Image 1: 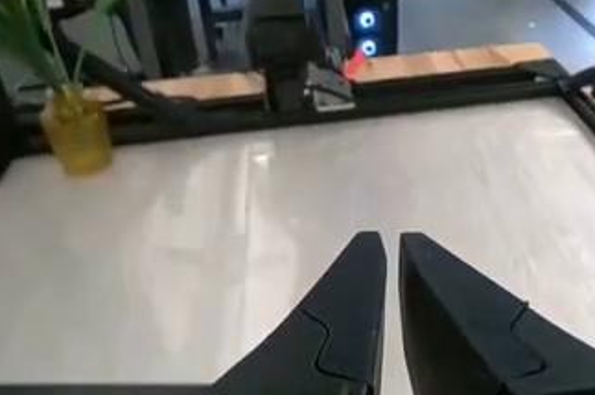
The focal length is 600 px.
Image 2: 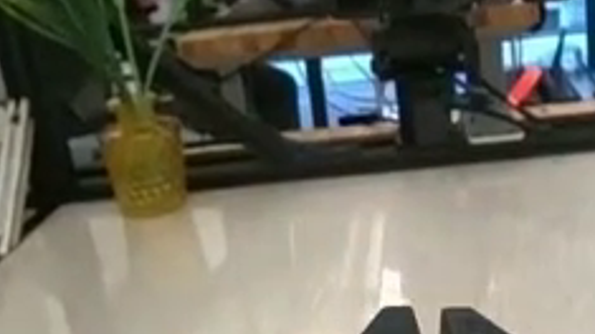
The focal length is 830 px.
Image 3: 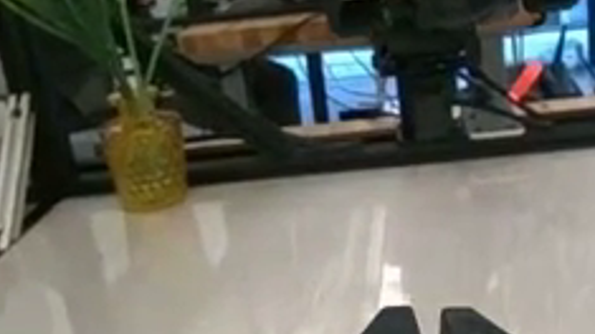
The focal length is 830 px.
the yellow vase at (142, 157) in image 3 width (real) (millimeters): 67
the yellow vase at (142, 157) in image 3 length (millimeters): 95
